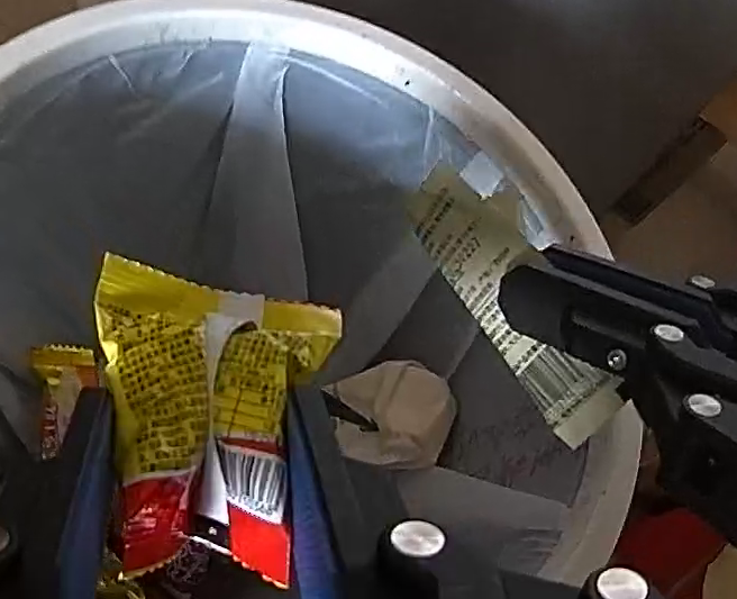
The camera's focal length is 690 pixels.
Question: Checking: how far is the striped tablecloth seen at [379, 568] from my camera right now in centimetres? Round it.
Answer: I can't tell, because I don't see any striped tablecloth.

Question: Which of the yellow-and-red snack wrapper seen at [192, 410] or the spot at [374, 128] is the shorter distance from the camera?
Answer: the yellow-and-red snack wrapper seen at [192, 410]

